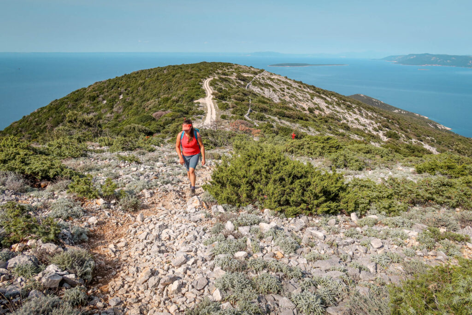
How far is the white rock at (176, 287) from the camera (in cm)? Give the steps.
Endpoints: (175, 280), (175, 293)
Actual size ≈ 20.2 cm
Apparent size = 293 - 280 = 13 px
Focal length ≈ 220 px
Distance = focal length · actual size / apparent size = 220 · 20.2 / 13 = 341.8 cm
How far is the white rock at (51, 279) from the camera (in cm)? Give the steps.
Endpoints: (41, 279), (62, 279)
Actual size ≈ 29.1 cm
Apparent size = 62 - 41 = 21 px
Distance = focal length · actual size / apparent size = 220 · 29.1 / 21 = 304.9 cm
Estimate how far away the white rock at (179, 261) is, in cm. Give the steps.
Endpoints: (172, 264), (186, 257)
Actual size ≈ 27.9 cm
Apparent size = √((186 - 172)² + (264 - 257)²) = 16 px
Distance = focal length · actual size / apparent size = 220 · 27.9 / 16 = 383.6 cm
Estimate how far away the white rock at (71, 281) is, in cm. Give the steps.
Endpoints: (64, 274), (81, 285)
Actual size ≈ 28.0 cm
Apparent size = √((81 - 64)² + (285 - 274)²) = 20 px
Distance = focal length · actual size / apparent size = 220 · 28.0 / 20 = 308.0 cm
